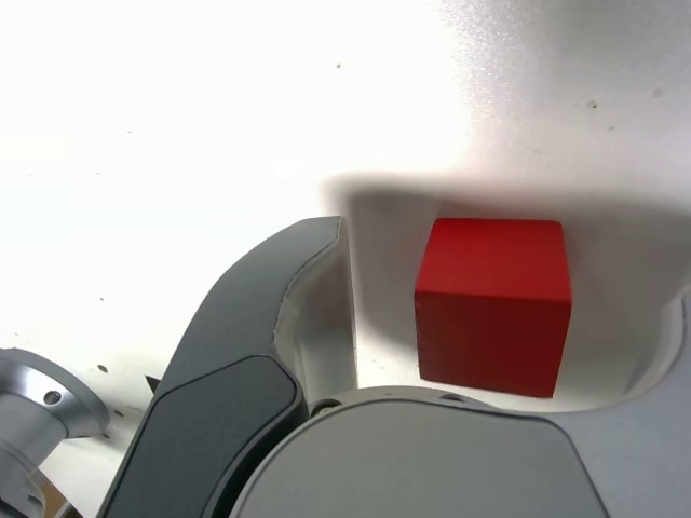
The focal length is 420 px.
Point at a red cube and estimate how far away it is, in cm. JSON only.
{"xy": [492, 286], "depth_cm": 10.7}
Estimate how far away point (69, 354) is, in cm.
31.3
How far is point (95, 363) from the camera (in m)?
0.31
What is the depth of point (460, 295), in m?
0.11
